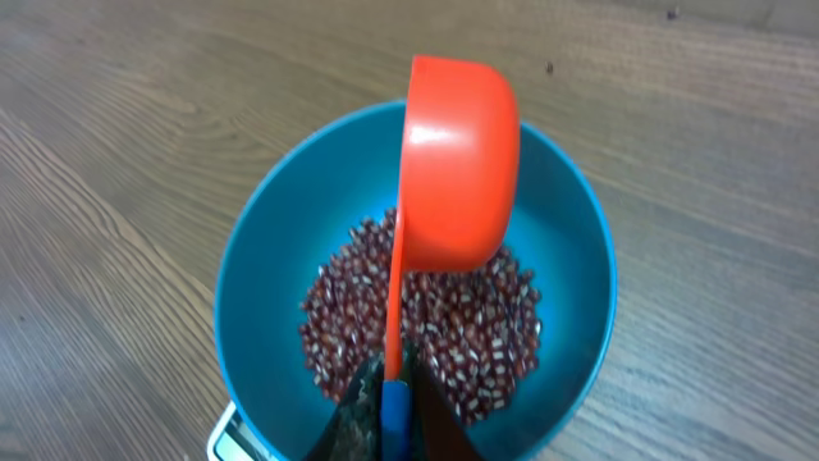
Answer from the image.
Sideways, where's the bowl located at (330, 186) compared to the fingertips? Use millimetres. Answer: 42 mm to the left.
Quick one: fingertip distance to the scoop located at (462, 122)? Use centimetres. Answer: 6.2 cm.
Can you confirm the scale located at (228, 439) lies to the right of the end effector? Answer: No.
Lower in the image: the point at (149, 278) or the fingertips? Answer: The fingertips.
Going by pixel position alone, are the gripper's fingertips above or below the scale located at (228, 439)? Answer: Above.
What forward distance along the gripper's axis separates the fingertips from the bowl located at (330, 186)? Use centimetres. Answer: 14.5 cm.
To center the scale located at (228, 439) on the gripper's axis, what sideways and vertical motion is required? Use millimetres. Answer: 107 mm to the left and 145 mm down.
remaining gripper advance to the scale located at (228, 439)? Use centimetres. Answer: 9.9 cm.
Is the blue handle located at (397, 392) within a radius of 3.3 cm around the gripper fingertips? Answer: Yes.
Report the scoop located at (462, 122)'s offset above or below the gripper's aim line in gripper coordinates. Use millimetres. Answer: 53 mm up.
